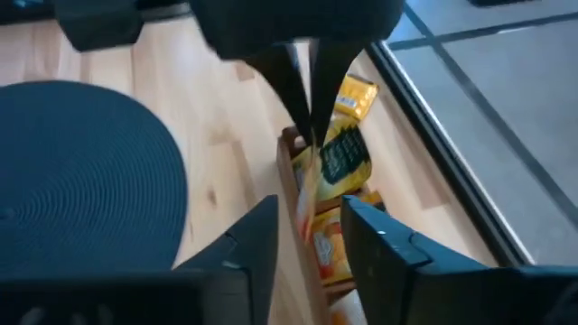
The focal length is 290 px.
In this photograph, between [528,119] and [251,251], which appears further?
[528,119]

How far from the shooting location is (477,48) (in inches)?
71.47

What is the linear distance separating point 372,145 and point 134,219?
0.967 feet

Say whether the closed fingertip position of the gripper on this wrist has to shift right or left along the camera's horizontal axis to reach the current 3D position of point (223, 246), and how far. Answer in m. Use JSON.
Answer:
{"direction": "left", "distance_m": 0.025}

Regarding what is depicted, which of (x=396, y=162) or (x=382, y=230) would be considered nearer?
(x=382, y=230)

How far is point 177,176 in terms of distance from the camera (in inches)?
13.38

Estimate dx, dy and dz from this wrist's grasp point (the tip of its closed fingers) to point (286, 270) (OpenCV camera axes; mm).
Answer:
(-11, 93, 190)

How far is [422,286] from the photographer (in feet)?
0.186

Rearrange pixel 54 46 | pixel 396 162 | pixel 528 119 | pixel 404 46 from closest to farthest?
pixel 396 162
pixel 54 46
pixel 528 119
pixel 404 46

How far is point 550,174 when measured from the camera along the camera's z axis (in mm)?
1400

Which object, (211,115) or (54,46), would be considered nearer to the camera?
(211,115)

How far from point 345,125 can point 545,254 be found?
1435 mm

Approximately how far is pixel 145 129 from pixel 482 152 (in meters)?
1.565

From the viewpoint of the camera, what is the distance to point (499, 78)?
1697mm

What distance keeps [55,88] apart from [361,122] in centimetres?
41.7

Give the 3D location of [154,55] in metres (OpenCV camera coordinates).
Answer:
(-0.198, -0.158, 0.437)

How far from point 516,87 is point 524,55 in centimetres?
31.2

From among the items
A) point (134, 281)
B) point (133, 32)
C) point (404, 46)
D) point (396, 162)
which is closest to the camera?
point (134, 281)

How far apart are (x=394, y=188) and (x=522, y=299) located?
332 mm

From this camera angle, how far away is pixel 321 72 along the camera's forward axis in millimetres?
135

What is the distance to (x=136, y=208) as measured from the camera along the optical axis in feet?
1.046

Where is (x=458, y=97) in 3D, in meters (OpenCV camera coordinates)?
(0.942, -0.350, 1.604)

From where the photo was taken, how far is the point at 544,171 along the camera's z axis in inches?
55.25

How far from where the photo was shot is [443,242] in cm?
32.4

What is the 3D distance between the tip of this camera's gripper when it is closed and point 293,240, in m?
0.216

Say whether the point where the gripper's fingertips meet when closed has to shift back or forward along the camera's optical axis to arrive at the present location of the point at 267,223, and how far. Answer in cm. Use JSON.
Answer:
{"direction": "back", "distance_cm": 2.9}

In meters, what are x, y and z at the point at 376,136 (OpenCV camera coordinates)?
(0.118, -0.032, 0.388)
